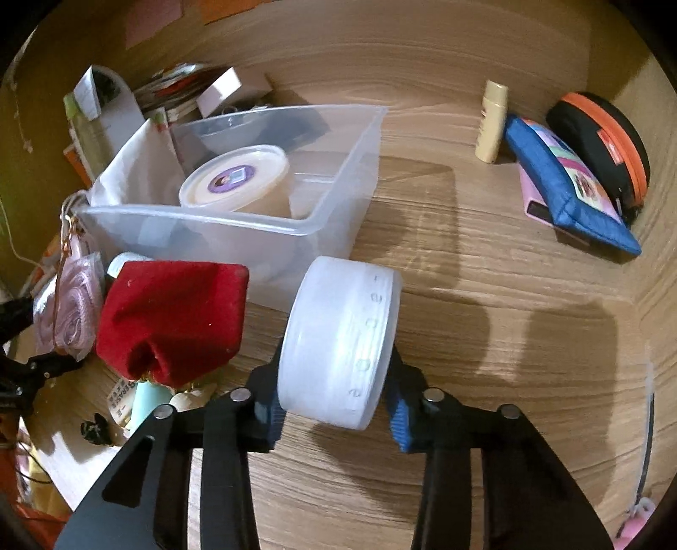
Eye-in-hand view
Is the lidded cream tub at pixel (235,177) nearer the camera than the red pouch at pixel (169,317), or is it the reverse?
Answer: the red pouch
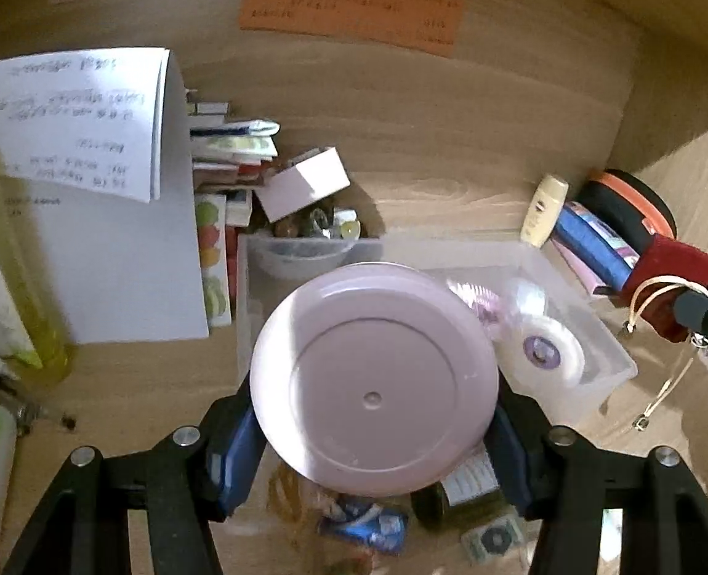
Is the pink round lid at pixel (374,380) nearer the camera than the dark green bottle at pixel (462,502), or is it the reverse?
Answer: the pink round lid
